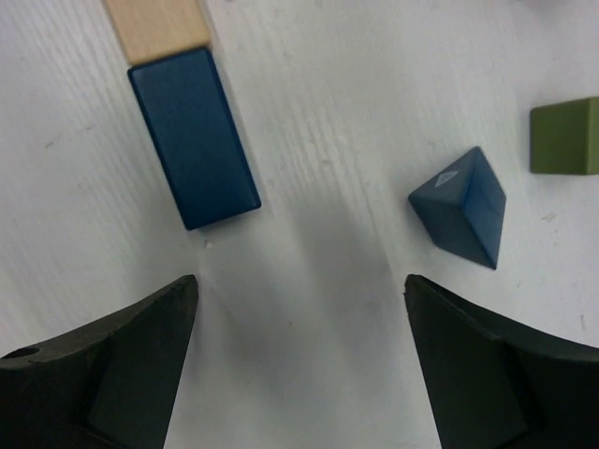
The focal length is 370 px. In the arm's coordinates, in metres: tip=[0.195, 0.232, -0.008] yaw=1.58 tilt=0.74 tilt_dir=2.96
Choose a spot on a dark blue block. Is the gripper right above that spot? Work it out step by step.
Dark blue block: pixel (180, 93)
Spot straight below the gripper: (300, 269)
Gap right in the picture: about -0.044 m
Gap up in the picture: about 0.068 m
Picture right, in the arm's axes = (cos(yaw), sin(yaw)) = (cos(1.58), sin(1.58)) = (-0.009, 1.000)
Picture up, in the arm's axes = (-sin(yaw), cos(yaw)) = (-1.000, -0.009)
Move = gap right * picture right + gap up * picture up = -0.044 * (-0.009, 1.000) + 0.068 * (-1.000, -0.009) = (-0.068, -0.045) m
New position = tip + move = (0.195, 0.232) + (-0.068, -0.045) = (0.127, 0.187) m
Length of the move = sqrt((-0.068)^2 + (-0.045)^2) = 0.082 m
Lined up (within 0.02 m)? 0.082 >= 0.02, so no
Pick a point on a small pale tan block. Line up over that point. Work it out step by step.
Small pale tan block: pixel (154, 28)
Spot straight below the gripper: (300, 269)
Gap right in the picture: about -0.052 m
Gap up in the picture: about 0.089 m
Picture right, in the arm's axes = (cos(yaw), sin(yaw)) = (cos(1.58), sin(1.58)) = (-0.009, 1.000)
Picture up, in the arm's axes = (-sin(yaw), cos(yaw)) = (-1.000, -0.009)
Move = gap right * picture right + gap up * picture up = -0.052 * (-0.009, 1.000) + 0.089 * (-1.000, -0.009) = (-0.089, -0.053) m
New position = tip + move = (0.195, 0.232) + (-0.089, -0.053) = (0.106, 0.179) m
Length of the move = sqrt((-0.089)^2 + (-0.053)^2) = 0.104 m
Lined up before moving (within 0.02 m)? 0.104 >= 0.02, so no
